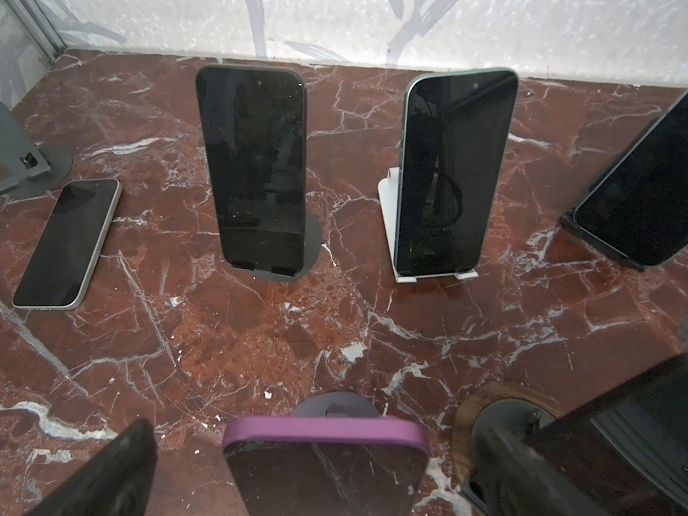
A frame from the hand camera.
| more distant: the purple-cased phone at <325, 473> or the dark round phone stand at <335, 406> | The dark round phone stand |
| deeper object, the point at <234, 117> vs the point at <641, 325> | The point at <641, 325> |
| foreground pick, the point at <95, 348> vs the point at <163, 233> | The point at <95, 348> |
